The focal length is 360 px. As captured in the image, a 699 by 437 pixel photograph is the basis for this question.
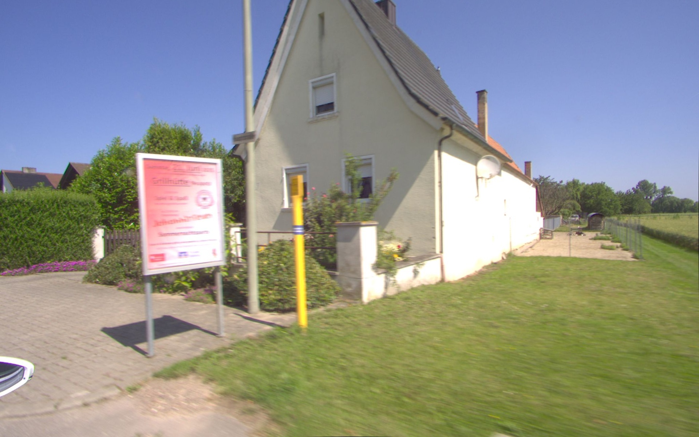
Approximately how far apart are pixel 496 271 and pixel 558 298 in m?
5.18

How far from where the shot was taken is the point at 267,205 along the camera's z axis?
13.5m

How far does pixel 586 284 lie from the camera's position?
32.3 feet

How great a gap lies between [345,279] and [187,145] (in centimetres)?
1366

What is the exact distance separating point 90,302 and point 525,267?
1331cm

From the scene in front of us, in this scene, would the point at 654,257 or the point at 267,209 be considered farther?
the point at 654,257

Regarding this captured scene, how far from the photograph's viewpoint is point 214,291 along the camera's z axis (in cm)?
660

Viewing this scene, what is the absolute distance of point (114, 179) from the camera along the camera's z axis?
14.4 meters

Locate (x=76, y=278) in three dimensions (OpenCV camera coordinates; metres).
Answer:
(-7.15, 1.35, 9.35)

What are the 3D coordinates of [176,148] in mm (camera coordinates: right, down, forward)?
(-8100, -3435, 16698)

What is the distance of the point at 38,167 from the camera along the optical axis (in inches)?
2127

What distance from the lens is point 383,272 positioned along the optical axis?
693 centimetres

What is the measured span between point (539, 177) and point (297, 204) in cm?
7912

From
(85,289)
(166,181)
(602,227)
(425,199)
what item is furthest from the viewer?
(602,227)

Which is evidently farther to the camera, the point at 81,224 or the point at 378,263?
the point at 81,224

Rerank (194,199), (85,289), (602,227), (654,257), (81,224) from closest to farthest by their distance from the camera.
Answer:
(194,199)
(85,289)
(81,224)
(654,257)
(602,227)

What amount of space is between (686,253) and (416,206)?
19.1 m

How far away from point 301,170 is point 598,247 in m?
21.6

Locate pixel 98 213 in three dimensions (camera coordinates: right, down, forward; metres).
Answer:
(-8.76, -0.39, 12.45)

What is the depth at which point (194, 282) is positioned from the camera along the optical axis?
807cm

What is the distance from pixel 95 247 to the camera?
12.5 meters

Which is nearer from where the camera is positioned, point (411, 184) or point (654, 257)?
point (411, 184)

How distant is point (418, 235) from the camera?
10.1 meters
